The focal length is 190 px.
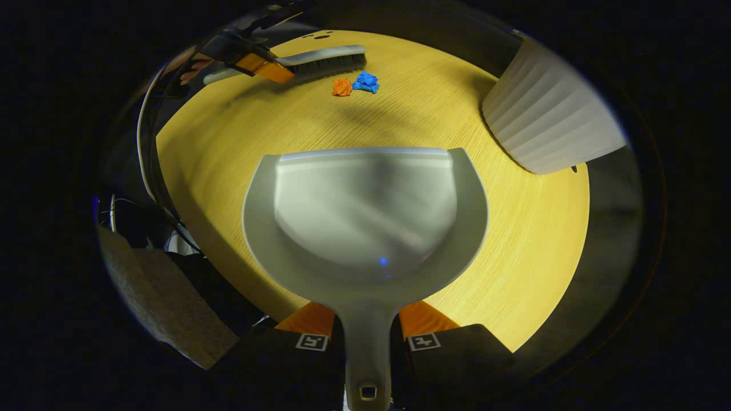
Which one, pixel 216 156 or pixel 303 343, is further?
pixel 216 156

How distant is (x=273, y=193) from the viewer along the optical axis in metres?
0.175

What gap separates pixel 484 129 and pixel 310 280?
13.20 inches

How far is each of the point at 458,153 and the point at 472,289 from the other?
182 mm

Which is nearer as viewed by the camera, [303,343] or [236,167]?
[303,343]

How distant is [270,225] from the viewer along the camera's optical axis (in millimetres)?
160

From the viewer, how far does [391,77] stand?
25.2 centimetres

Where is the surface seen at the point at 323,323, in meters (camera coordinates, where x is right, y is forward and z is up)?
(-0.026, 0.088, -0.077)

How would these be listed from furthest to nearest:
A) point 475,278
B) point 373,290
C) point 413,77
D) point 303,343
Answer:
point 413,77, point 475,278, point 373,290, point 303,343

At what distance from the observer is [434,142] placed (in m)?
0.221

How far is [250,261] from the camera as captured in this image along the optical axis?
0.185 m

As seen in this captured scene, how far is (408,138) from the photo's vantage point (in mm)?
222

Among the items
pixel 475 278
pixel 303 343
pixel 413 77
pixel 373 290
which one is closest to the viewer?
pixel 303 343

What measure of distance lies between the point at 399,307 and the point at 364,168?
0.143 metres

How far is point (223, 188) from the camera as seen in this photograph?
0.203 metres

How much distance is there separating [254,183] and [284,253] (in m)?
0.082

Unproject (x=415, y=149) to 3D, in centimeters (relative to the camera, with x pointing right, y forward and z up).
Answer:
(5.0, 17.3, 7.0)

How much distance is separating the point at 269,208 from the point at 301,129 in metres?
0.140

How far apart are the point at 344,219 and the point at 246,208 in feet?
0.308

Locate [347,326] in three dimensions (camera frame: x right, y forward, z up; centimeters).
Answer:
(-1.1, 8.8, -7.9)

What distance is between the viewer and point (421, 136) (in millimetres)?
223

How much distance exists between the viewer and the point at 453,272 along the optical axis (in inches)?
4.75
